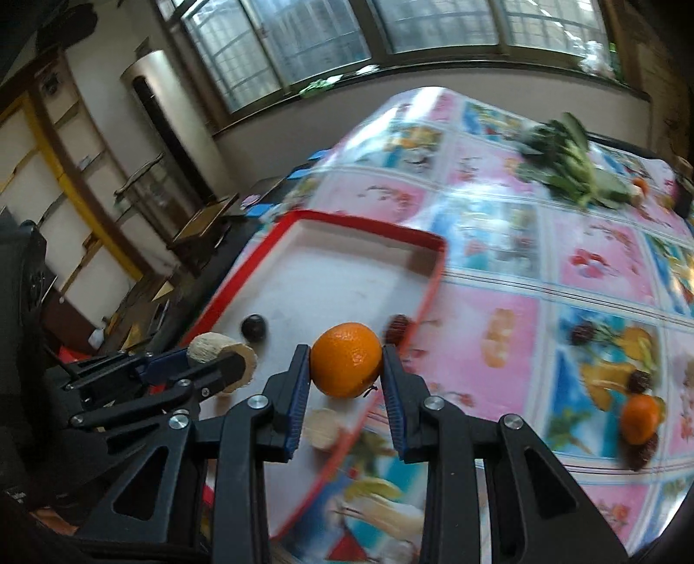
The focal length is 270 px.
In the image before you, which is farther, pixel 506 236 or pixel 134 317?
pixel 134 317

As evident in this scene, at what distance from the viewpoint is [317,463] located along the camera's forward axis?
164mm

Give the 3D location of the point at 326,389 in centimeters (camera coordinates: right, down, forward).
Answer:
(-0.7, 4.4, 10.7)

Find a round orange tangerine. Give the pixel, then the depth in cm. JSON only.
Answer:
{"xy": [346, 359], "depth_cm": 10.6}

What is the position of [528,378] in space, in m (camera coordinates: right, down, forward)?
(0.135, 0.068, 0.153)

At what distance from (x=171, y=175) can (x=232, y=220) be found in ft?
2.252

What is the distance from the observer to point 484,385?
0.542 feet

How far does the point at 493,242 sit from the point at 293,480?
0.286 meters

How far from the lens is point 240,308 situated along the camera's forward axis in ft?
0.961

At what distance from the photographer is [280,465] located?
0.170 m

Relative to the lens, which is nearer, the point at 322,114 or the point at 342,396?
the point at 342,396

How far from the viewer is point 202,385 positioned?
0.383 ft

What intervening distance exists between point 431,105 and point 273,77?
1.541 meters

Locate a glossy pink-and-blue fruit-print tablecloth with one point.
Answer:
(607,269)

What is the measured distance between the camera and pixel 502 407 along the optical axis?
0.150 meters

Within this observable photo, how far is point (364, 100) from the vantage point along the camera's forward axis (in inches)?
43.60

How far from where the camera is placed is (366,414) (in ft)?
0.520

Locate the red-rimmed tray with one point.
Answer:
(427, 286)

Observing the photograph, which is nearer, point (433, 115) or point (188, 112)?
point (433, 115)

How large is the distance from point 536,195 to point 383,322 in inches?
10.55
